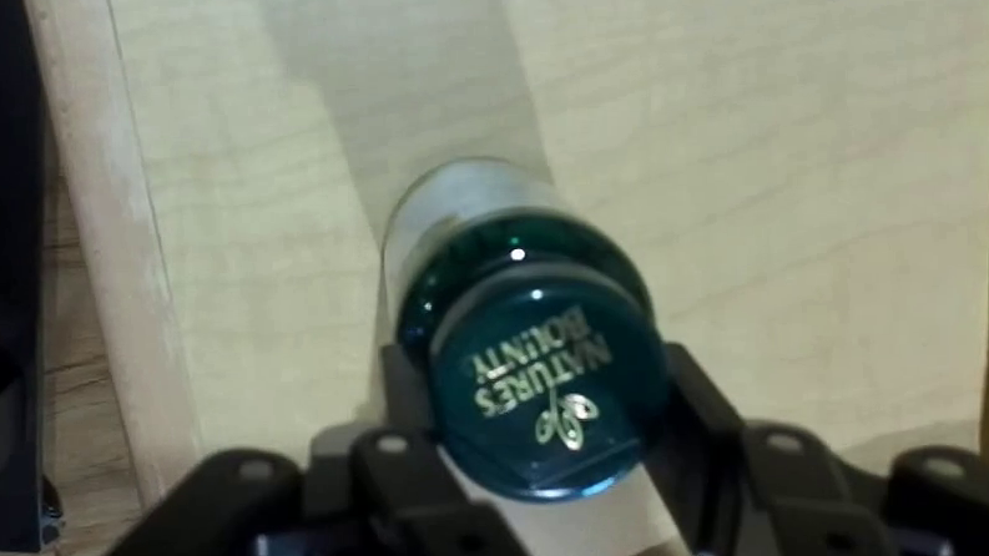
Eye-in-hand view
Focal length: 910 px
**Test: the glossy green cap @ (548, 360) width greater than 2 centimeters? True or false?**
true

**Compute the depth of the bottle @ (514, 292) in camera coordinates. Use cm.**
about 14.9 centimeters

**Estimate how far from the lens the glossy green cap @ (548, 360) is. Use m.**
about 0.149 meters

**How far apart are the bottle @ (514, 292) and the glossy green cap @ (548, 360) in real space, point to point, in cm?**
about 1.3 centimeters

